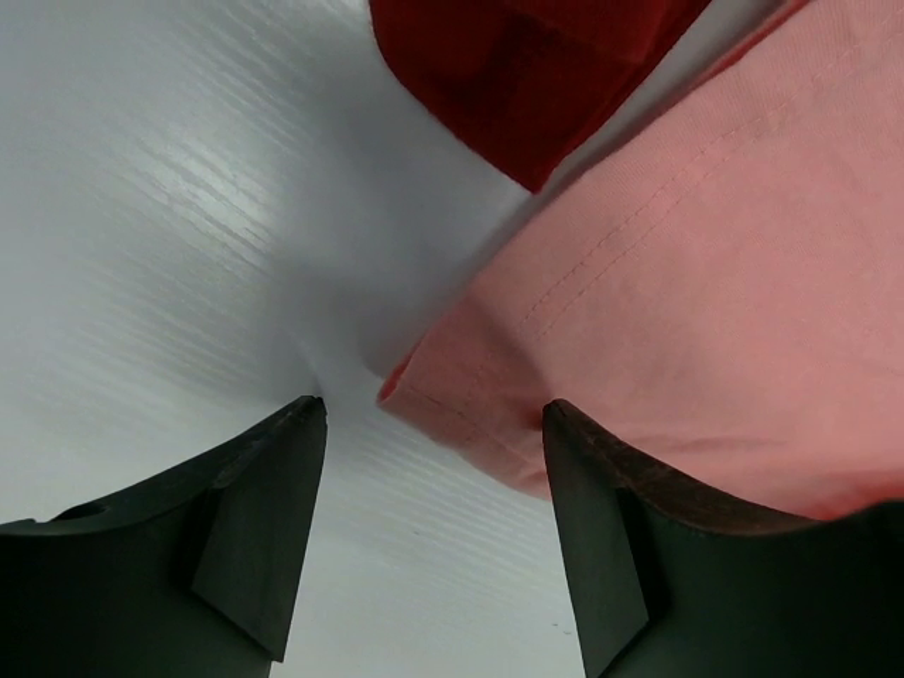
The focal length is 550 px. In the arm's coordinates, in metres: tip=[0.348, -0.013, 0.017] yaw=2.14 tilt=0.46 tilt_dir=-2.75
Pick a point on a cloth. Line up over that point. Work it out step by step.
Cloth: pixel (704, 295)
Where the gripper would land: (434, 407)
Gap right in the picture ≈ 0.071 m
Gap up in the picture ≈ 0.028 m
Picture right, in the arm's axes = (cos(yaw), sin(yaw)) = (cos(2.14), sin(2.14)) = (-0.539, 0.842)
Picture up, in the arm's axes = (-sin(yaw), cos(yaw)) = (-0.842, -0.539)
Move = gap right × picture right + gap up × picture up = 0.071 × (-0.539, 0.842) + 0.028 × (-0.842, -0.539) = (-0.062, 0.045) m
Target = tip + move = (0.348, -0.013) + (-0.062, 0.045) = (0.286, 0.032) m
Length of the move = √((-0.062)² + 0.045²) = 0.077 m
Lined up to begin with (within 0.02 m)? 0.077 ≥ 0.02, so no
